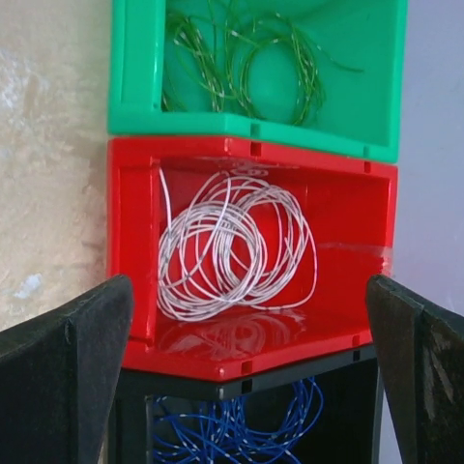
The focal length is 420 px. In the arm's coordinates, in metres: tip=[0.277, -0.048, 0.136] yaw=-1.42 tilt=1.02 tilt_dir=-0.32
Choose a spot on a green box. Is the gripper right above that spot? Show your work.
Green box: pixel (352, 29)
Spot straight below the gripper: (153, 263)
Error right in the image ≈ 0.147 m
Error up in the image ≈ 0.159 m
Image right, in the arm's axes = (cos(yaw), sin(yaw)) = (cos(-1.42), sin(-1.42)) = (0.150, -0.989)
Image up, in the arm's axes = (-sin(yaw), cos(yaw)) = (0.989, 0.150)
Move = error right × image right + error up × image up = 0.147 × (0.150, -0.989) + 0.159 × (0.989, 0.150) = (0.179, -0.122) m
New position = tip + move = (0.277, -0.048) + (0.179, -0.122) = (0.456, -0.170) m
Length of the move = √(0.179² + (-0.122)²) = 0.217 m
Lined up (within 0.02 m)? 0.217 ≥ 0.02, so no
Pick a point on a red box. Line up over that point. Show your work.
Red box: pixel (249, 340)
Spot straight below the gripper: (153, 263)
Error right in the image ≈ 0.054 m
Error up in the image ≈ -0.048 m
Image right, in the arm's axes = (cos(yaw), sin(yaw)) = (cos(-1.42), sin(-1.42)) = (0.150, -0.989)
Image up, in the arm's axes = (-sin(yaw), cos(yaw)) = (0.989, 0.150)
Move = error right × image right + error up × image up = 0.054 × (0.150, -0.989) + (-0.048) × (0.989, 0.150) = (-0.039, -0.061) m
New position = tip + move = (0.277, -0.048) + (-0.039, -0.061) = (0.238, -0.109) m
Length of the move = √((-0.039)² + (-0.061)²) = 0.072 m
Already lined up (within 0.02 m)? 0.072 ≥ 0.02, so no
